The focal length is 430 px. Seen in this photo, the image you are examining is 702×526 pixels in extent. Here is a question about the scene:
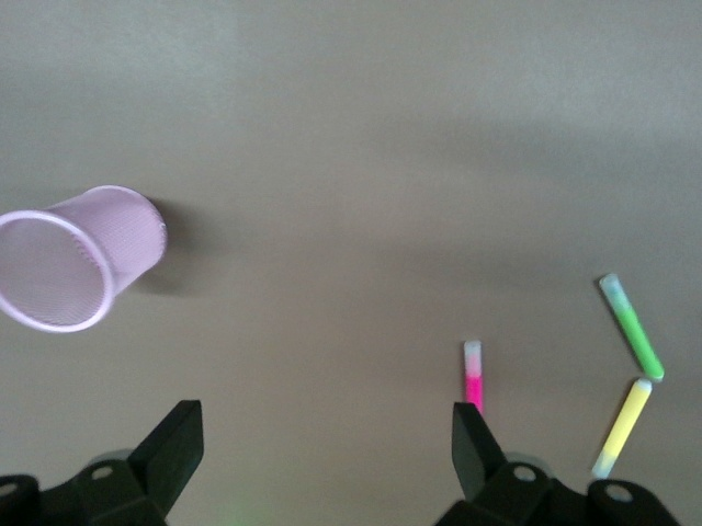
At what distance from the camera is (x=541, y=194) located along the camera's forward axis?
362 millimetres

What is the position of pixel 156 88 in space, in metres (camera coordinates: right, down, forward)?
(-0.156, -0.141, 0.332)

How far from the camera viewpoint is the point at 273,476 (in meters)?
0.483

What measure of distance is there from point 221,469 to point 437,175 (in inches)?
15.66

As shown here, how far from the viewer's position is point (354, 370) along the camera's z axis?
42.9 cm

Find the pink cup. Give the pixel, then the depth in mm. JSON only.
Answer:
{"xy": [75, 258], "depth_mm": 367}

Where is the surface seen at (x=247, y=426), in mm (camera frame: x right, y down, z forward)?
(-115, 172, 457)

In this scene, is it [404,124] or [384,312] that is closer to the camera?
[404,124]

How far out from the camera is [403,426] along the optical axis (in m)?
0.456

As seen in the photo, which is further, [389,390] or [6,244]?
[389,390]

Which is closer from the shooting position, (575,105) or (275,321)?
(575,105)

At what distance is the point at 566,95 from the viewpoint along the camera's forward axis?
332 millimetres

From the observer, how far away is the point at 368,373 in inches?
16.93

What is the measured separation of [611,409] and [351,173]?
369 mm

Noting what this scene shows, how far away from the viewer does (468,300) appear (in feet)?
1.312

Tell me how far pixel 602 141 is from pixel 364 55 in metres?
0.205

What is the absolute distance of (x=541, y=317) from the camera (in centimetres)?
40.6

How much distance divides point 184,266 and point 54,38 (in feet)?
0.653
